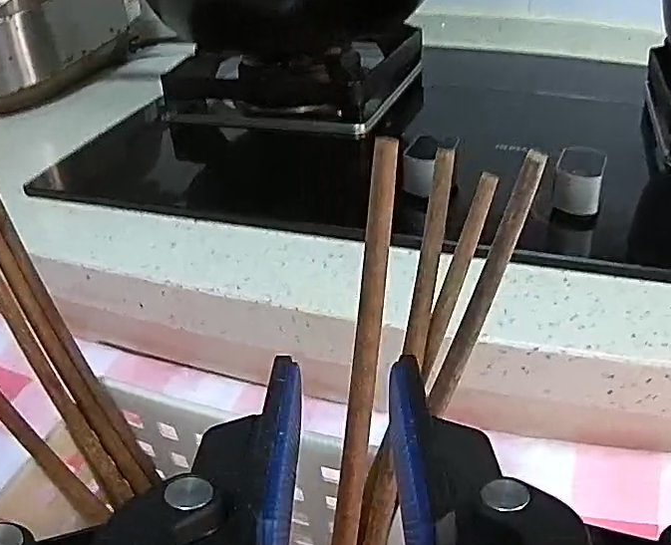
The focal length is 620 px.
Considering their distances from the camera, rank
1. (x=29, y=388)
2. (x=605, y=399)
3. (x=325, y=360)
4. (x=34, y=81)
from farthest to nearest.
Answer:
(x=34, y=81), (x=29, y=388), (x=325, y=360), (x=605, y=399)

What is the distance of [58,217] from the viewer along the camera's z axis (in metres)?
0.457

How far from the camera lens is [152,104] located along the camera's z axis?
0.639 meters

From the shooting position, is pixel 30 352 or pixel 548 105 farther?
pixel 548 105

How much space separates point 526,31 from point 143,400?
0.712 metres

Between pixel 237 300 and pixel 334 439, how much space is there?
171mm

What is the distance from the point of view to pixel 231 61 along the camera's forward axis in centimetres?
57.3

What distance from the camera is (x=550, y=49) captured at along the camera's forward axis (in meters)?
0.721

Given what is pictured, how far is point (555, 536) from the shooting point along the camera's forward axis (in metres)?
0.075

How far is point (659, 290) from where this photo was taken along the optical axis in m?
0.326

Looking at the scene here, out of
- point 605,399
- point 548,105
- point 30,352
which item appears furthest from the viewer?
point 548,105

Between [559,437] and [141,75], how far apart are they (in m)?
0.687

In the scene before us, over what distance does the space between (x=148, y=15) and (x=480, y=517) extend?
0.973 meters

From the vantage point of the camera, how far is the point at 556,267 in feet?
1.168

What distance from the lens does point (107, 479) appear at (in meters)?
0.222

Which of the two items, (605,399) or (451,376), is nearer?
(451,376)

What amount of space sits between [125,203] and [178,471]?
27.2cm

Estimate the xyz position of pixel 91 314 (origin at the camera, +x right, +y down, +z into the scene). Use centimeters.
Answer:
(-18.9, 3.4, 45.2)

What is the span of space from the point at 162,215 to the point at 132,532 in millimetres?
386

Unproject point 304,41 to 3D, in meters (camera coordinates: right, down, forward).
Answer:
(-0.027, -0.200, 0.507)

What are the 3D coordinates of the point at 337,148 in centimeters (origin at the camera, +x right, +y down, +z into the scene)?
(0.2, -10.2, 50.5)

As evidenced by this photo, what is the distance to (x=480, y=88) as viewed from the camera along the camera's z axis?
2.002 feet

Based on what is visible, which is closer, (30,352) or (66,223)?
(30,352)
